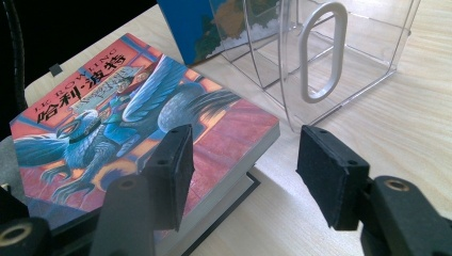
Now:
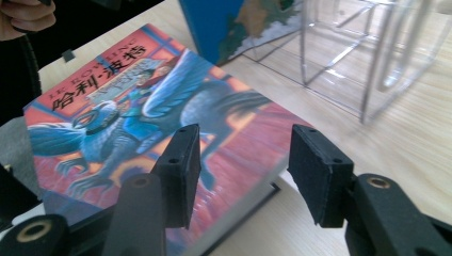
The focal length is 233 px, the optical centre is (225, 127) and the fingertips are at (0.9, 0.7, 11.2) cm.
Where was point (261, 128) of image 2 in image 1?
[230, 124]
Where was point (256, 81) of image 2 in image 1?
[227, 80]
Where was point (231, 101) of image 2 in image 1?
[204, 101]
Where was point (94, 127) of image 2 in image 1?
[77, 135]
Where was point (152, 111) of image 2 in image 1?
[131, 116]
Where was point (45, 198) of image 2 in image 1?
[30, 206]
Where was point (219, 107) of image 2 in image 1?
[192, 107]
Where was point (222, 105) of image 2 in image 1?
[195, 105]
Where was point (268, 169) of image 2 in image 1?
[236, 161]
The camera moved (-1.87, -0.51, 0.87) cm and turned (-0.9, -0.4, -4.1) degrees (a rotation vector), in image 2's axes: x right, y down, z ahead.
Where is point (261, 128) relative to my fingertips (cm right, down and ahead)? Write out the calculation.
In image 1: (230, 124)
Lens distortion: small
With the camera's turn undone = (230, 124) rotated by (0.9, 0.4, 4.1) degrees = (232, 121)
Shift in x = 232 - 261 = -29 px
Pixels from centre = 232 - 225 = 7 px
Depth = (focal length * move right - pixels from centre * move ahead) / shift = (233 * (-1.87) - 7 * 0.87) / (-29) = (-435.71 - 6.09) / (-29) = -441.8 / (-29) = 15.2 cm
Right of the camera = (x - centre x) * depth / focal length = (261 - 225) * 15.2 / 233 = 2.3 cm
Down from the camera = (y - centre y) * depth / focal length = (128 - 127) * 15.2 / 233 = 0.1 cm
From the fingertips = (right, down, depth) - fingertips = (2.3, 0.1, 15.2) - (0.9, 0.7, 11.2) = (1.4, -0.6, 4.0) cm
Between the fingers? no
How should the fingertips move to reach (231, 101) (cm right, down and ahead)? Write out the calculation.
In image 1: (204, 101)
Lens distortion: small
With the camera's turn undone = (204, 101) rotated by (0.9, 0.4, 4.1) degrees = (208, 96)
Shift in x = 208 - 231 = -23 px
Pixels from centre = 208 - 225 = -17 px
Depth = (focal length * move right - pixels from centre * move ahead) / shift = (233 * (-1.87) - (-17) * 0.87) / (-23) = (-435.71 - (-14.79)) / (-23) = -420.92 / (-23) = 18.3 cm
Right of the camera = (x - centre x) * depth / focal length = (231 - 225) * 18.3 / 233 = 0.5 cm
Down from the camera = (y - centre y) * depth / focal length = (101 - 127) * 18.3 / 233 = -2.0 cm
From the fingertips = (right, down, depth) - fingertips = (0.5, -2.0, 18.3) - (0.9, 0.7, 11.2) = (-0.4, -2.7, 7.1) cm
Between the fingers? no
